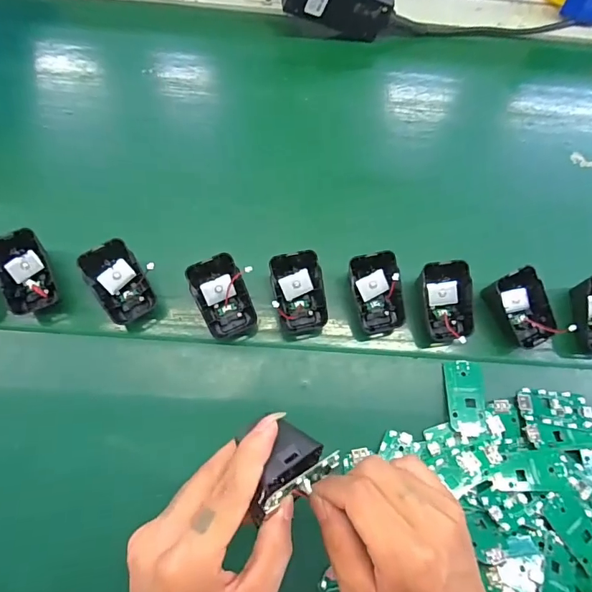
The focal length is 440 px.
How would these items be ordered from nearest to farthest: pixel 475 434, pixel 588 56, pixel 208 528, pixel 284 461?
pixel 208 528 → pixel 284 461 → pixel 475 434 → pixel 588 56

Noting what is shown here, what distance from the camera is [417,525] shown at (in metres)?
0.224

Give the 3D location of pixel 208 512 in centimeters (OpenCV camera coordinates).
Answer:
(-4.2, 10.5, 21.4)

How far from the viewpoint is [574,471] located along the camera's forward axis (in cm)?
36.5

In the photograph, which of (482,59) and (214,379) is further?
(482,59)

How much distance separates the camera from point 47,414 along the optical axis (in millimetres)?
375

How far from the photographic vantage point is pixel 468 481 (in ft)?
1.137

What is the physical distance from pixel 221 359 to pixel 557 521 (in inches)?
11.81

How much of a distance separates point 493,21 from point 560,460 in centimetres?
49.4

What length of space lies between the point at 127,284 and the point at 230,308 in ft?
0.314

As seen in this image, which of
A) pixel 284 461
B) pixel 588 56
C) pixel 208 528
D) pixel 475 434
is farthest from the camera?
pixel 588 56

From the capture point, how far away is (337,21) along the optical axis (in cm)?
49.3

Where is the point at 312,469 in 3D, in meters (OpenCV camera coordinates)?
(0.010, 0.105, 0.266)

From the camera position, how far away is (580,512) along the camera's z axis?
35.2cm

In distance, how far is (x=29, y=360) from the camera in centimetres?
37.5

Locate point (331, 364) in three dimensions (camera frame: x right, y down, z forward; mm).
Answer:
(31, 60, 386)

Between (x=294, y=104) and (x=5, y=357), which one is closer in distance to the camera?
(x=5, y=357)

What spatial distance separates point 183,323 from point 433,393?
9.21 inches

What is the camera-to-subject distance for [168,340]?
0.400 metres

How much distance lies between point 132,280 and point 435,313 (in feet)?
0.911

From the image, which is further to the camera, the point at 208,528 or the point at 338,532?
the point at 338,532

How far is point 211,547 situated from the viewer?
0.687 ft

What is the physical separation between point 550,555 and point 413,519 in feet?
0.624
